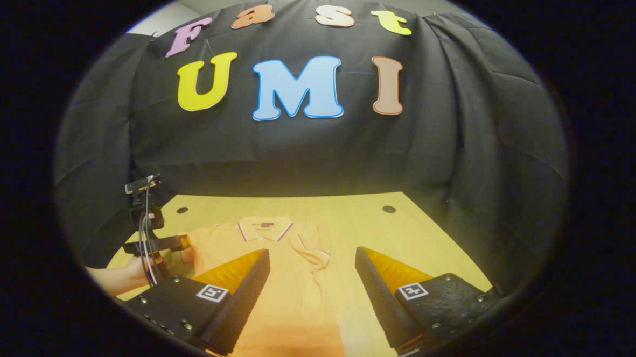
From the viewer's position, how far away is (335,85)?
1.839 ft

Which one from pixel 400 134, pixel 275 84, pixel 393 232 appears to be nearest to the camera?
pixel 393 232

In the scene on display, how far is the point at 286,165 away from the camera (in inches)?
26.31

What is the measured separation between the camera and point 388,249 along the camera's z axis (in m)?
0.422

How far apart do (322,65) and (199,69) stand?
0.547m

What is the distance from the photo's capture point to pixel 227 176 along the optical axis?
66.0 cm

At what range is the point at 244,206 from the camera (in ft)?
2.049

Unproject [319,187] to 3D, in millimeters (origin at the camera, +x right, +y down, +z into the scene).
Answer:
(7, 42, 715)

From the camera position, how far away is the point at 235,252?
38.9 centimetres

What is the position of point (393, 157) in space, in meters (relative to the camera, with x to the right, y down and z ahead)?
(0.329, -0.104, 0.691)

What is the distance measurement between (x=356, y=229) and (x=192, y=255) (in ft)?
1.666

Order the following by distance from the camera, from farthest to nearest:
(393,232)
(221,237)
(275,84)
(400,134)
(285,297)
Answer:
(400,134), (275,84), (393,232), (221,237), (285,297)

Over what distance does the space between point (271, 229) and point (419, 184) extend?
68.5 centimetres

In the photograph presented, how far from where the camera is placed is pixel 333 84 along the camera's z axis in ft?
1.834

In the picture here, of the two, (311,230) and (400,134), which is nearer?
(311,230)

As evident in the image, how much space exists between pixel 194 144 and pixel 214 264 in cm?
56.5

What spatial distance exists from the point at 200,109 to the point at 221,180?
1.218 feet

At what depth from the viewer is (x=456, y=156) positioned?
0.608m

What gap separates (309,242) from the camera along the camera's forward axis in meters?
0.450

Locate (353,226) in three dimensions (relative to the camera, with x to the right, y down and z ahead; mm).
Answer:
(116, 177, 530)

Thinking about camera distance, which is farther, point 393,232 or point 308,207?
point 308,207

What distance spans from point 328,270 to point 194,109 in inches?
32.57

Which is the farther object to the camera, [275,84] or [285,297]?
[275,84]
